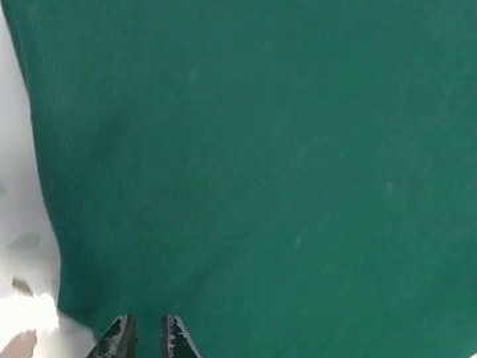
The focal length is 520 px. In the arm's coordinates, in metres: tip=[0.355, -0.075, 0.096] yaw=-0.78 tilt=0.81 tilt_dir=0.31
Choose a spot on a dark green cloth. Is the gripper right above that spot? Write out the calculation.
Dark green cloth: at (294, 86)
Going straight down, the gripper lands at: (99, 287)
Offset right in the image ~ 0.084 m
Offset up in the image ~ 0.076 m
Image right, in the arm's axes = (cos(yaw), sin(yaw)) = (cos(-0.78), sin(-0.78)) = (0.711, -0.703)
Image up, in the arm's axes = (-sin(yaw), cos(yaw)) = (0.703, 0.711)
Move = offset right * image right + offset up * image up = 0.084 * (0.711, -0.703) + 0.076 * (0.703, 0.711) = (0.113, -0.005) m
Target = tip + move = (0.355, -0.075) + (0.113, -0.005) = (0.468, -0.080) m
Distance to move = sqrt(0.113**2 + (-0.005)**2) = 0.113 m
Lined up (within 0.02 m)? 0.113 >= 0.02, so no
